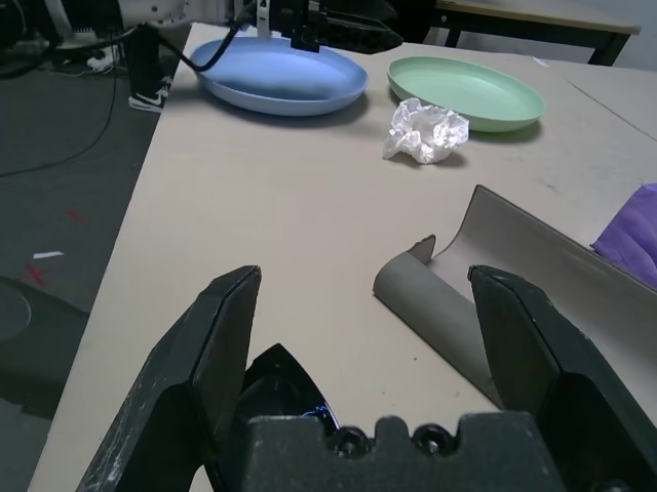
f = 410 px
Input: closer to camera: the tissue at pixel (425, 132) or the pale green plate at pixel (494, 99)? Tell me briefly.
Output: That's the tissue.
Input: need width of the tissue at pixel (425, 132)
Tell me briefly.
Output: Something like 0.062 metres.
